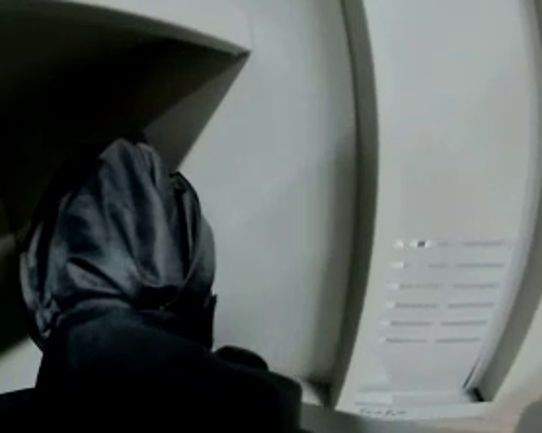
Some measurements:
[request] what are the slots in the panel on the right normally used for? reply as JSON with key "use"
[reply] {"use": "ventilation"}
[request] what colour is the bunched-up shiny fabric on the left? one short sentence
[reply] It's black, or a very dark blue-grey.
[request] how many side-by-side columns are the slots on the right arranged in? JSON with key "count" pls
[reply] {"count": 2}
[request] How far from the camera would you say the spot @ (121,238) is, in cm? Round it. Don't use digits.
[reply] ten centimetres
